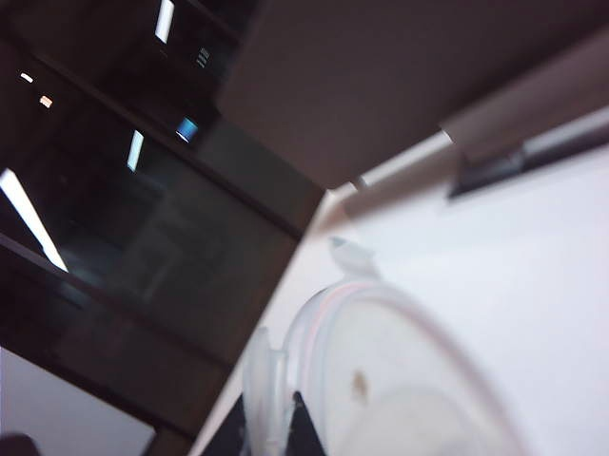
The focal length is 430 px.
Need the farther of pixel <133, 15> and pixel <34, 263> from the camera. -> Pixel <133, 15>.
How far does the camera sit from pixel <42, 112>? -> Around 9.4 ft.
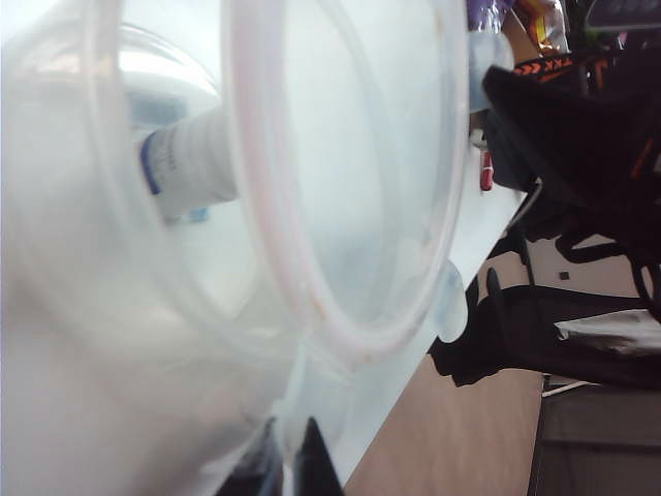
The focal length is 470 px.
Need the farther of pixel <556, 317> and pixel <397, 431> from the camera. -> Pixel <397, 431>.
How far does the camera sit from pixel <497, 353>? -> Around 4.4 ft.
